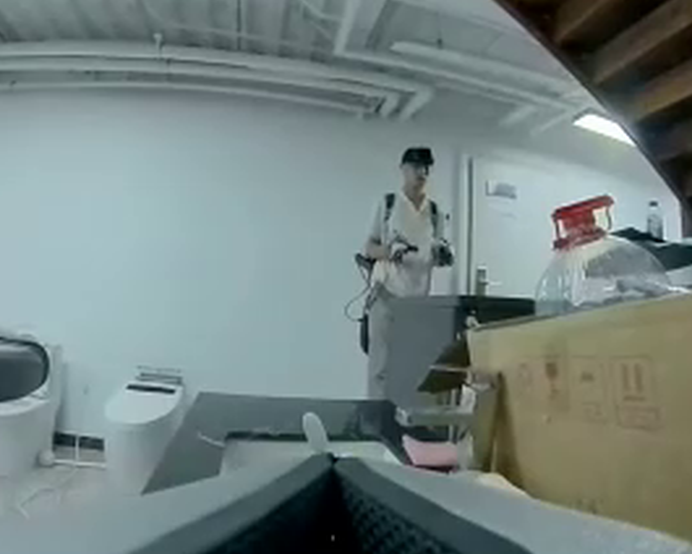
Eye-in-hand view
**Question:** Estimate the true distance between the point at 557,24 and the point at 541,346. Reply in plain English.
**Answer:** My estimate is 1.77 m.

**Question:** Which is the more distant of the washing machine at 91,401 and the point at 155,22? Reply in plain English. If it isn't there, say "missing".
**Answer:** missing

**Question:** Find a cardboard box and give the pixel. If it isn't there, say "missing".
**Answer:** 646,393

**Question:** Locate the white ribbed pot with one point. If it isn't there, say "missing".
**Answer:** missing

